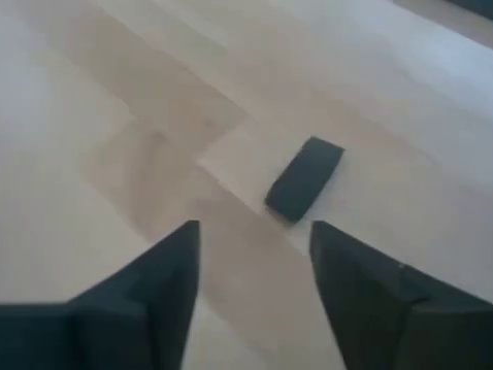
is the small black block at column 300, row 183 left of the jaws
Return a boolean. False
If we only count the gripper's forward direction, how far is the small black block at column 300, row 183 from the fingertips? Use mm. About 59 millimeters
